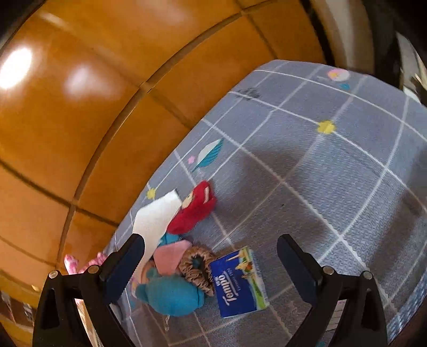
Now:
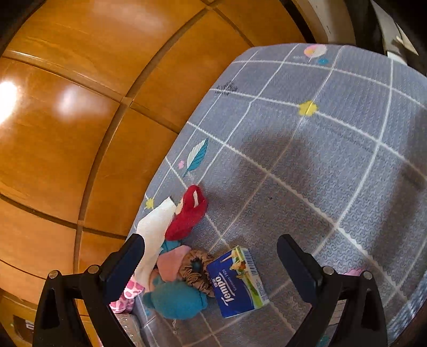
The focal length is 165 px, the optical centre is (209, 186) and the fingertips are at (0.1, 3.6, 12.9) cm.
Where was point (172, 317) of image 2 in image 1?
[166, 313]
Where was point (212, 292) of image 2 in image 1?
[211, 290]
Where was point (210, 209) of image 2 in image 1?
[218, 207]
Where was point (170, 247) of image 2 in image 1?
[169, 240]
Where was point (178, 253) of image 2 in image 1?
[178, 247]
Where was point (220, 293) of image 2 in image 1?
[222, 292]
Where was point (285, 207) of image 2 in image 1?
[295, 215]
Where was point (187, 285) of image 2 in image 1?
[186, 281]
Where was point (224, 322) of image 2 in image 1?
[219, 322]
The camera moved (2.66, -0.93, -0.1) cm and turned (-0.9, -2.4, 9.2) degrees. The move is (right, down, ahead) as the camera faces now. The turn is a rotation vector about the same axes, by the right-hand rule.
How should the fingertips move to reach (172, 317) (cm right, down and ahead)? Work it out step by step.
Match in image 1: (166, 313)
Lens distortion: too large to triangulate
Depth by eye ~ 15.7 cm
Right of the camera ~ -4.8 cm
Down from the camera ~ 16.8 cm
Offset = (right, down, depth) - fingertips = (-4.8, 16.8, 15.7) - (0.1, 3.6, 12.9) = (-4.9, 13.2, 2.8) cm
Would closing now pinch that exact spot? no
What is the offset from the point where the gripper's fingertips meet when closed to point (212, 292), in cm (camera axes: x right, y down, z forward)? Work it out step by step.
Match in image 1: (211, 290)
Lens distortion: too large to triangulate
Depth by eye ~ 17.5 cm
Right of the camera ~ 0.3 cm
Down from the camera ~ 13.3 cm
Offset = (right, down, depth) - fingertips = (0.3, 13.3, 17.5) - (0.1, 3.6, 12.9) = (0.2, 9.7, 4.6) cm
Would closing now pinch that exact spot? no
